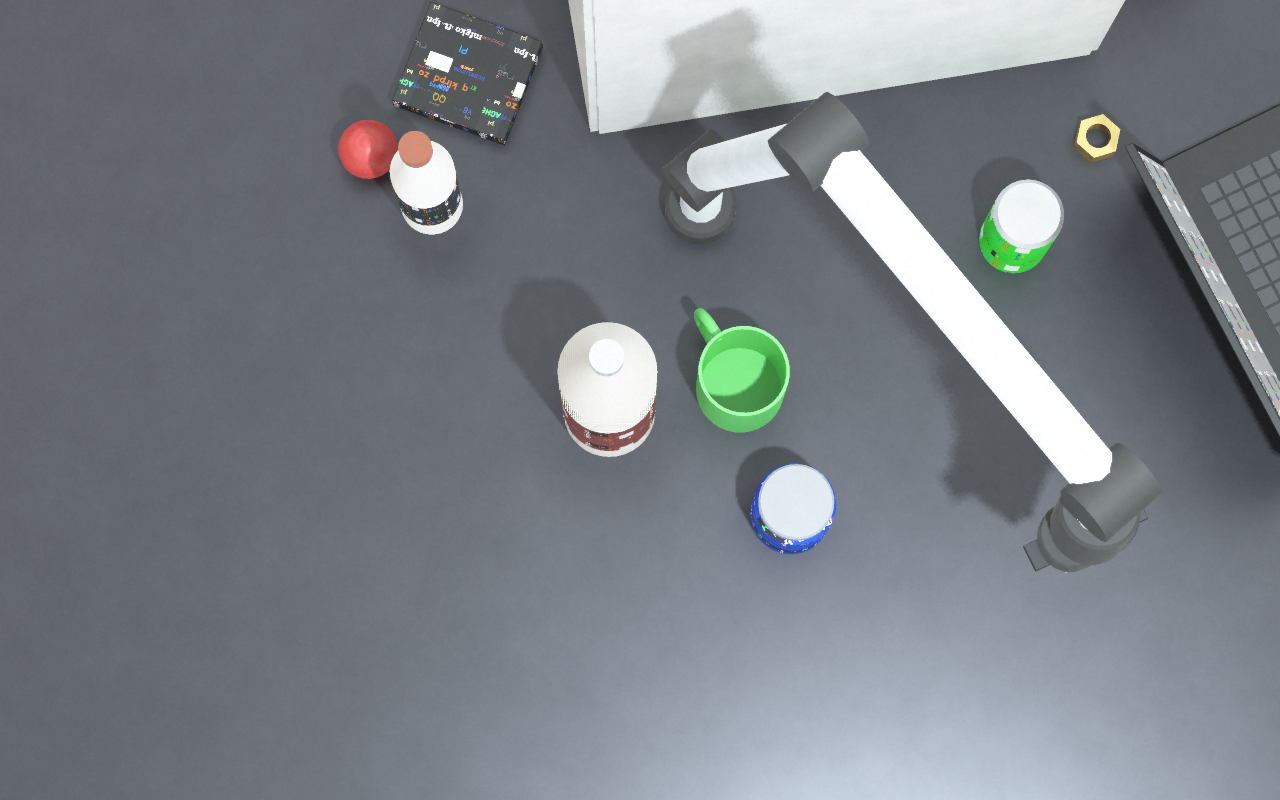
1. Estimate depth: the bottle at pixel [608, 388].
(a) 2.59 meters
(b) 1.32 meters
a
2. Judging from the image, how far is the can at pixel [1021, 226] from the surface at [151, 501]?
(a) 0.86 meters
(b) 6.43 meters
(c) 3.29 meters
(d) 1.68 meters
a
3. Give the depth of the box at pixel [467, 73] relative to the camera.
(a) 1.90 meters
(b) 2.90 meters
b
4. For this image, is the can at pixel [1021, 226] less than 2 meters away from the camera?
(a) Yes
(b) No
b
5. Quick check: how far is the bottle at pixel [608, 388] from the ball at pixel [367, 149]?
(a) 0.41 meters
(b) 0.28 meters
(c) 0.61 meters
a
